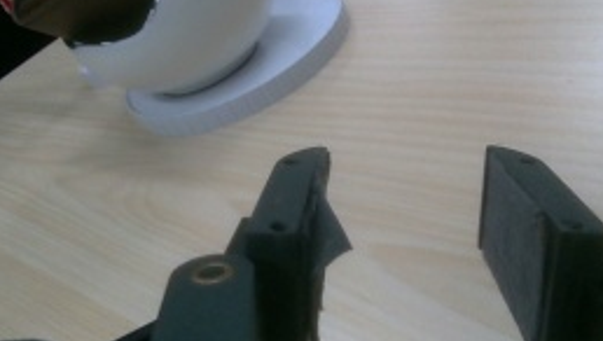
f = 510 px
Prompt: Would you say the point at (319,38) lies more than 20 cm from where the camera is? (Y/N)
Response: Y

Prompt: Camera-to-point at (274,244) range?
Response: 7.4 cm

Prompt: how far apart the point at (319,38) and the point at (153,181)
Response: 12.8 cm

Prompt: In three-dimensional space, how far apart are the point at (274,244) and the point at (78,87)?
Response: 44.2 cm

Prompt: How far does the point at (396,106) lie from the point of view of this shot?
Response: 25.0 cm

Prompt: What is the depth value of the point at (78,87)?
Response: 46.4 cm

Prompt: Given 40 cm, is the point at (162,283) nearer the camera than that? (Y/N)
Response: Y

Prompt: Is the point at (153,181) out past 19 cm from the camera? (Y/N)
Response: Y

